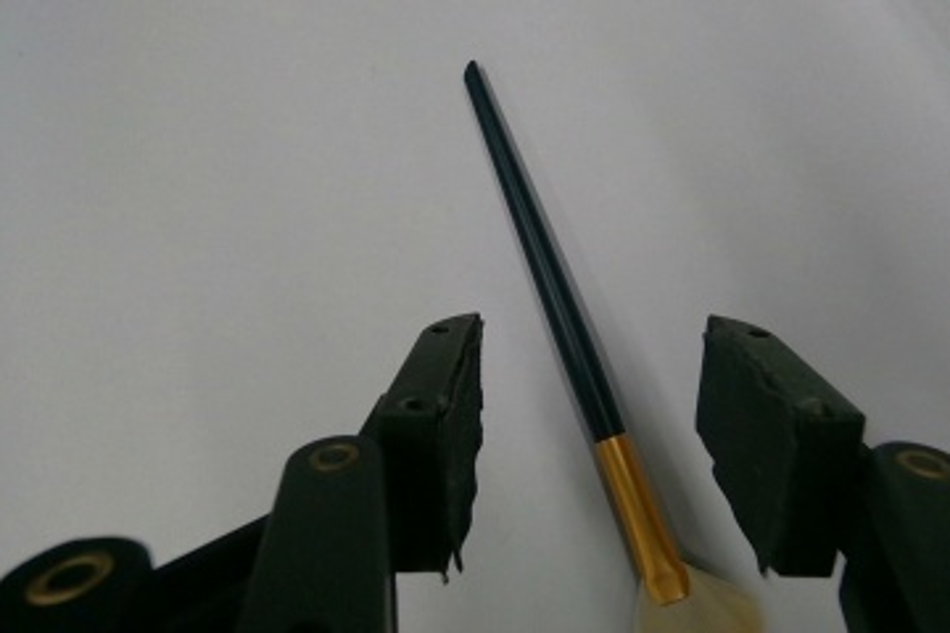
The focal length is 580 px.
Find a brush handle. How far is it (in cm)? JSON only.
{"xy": [658, 560], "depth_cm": 12.0}
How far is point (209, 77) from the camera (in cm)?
18.0
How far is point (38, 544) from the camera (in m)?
0.151
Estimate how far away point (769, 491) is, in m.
0.074
